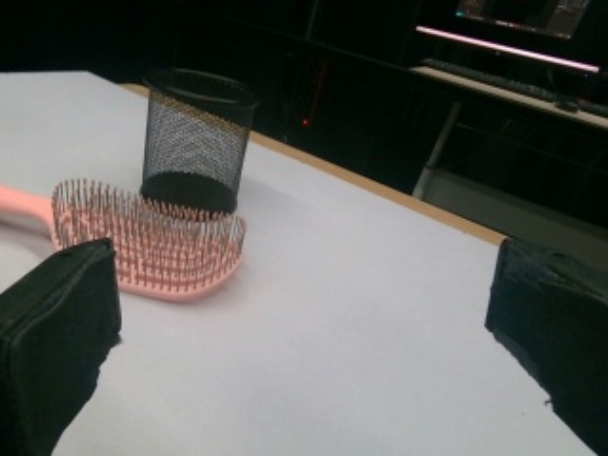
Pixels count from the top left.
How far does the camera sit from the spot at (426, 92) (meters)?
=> 1.10 m
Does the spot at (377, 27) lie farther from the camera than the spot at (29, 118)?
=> Yep
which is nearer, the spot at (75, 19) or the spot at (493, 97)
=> The spot at (493, 97)
